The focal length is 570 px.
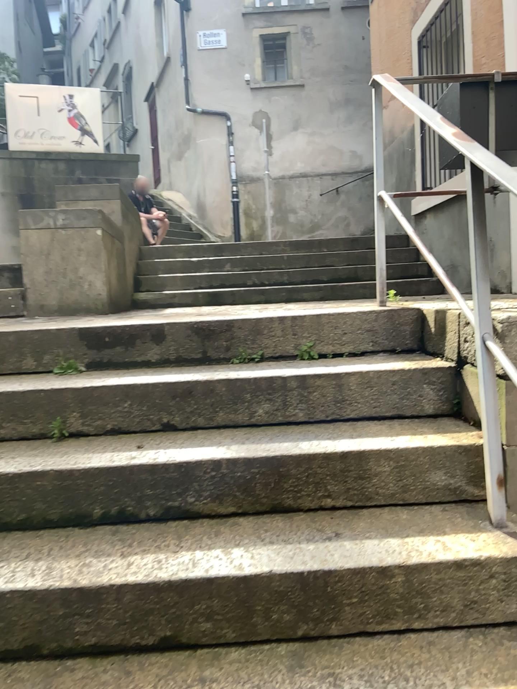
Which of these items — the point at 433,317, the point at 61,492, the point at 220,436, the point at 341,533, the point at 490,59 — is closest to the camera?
the point at 341,533

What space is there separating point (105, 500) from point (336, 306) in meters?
1.16

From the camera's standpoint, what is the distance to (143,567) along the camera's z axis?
1.31 meters

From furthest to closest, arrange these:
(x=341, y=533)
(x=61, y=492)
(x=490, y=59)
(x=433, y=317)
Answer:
(x=490, y=59) > (x=433, y=317) > (x=61, y=492) > (x=341, y=533)

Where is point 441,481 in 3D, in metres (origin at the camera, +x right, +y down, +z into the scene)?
(0.51, 0.40, 1.60)

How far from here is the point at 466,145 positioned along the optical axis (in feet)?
4.72

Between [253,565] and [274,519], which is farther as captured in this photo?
[274,519]

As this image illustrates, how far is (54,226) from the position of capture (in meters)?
3.63

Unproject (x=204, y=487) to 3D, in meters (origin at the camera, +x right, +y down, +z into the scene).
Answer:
(-0.14, 0.41, 1.57)

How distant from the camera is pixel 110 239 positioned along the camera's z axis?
12.1 ft

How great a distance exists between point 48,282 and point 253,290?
1.78 m

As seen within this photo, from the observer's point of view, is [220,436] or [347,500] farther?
[220,436]

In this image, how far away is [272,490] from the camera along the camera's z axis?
5.19 ft

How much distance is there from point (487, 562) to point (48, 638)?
1.00m

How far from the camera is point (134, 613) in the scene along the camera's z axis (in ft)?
4.21

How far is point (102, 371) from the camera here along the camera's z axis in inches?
81.1

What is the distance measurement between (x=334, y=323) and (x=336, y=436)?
0.59 meters

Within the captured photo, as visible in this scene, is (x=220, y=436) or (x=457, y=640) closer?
(x=457, y=640)

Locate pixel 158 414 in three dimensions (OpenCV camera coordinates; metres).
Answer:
(-0.32, 0.25, 1.87)

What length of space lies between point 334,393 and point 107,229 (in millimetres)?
2404

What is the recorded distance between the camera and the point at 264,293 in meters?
4.82

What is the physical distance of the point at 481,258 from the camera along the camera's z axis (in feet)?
4.64

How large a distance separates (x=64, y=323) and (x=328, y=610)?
1415 mm
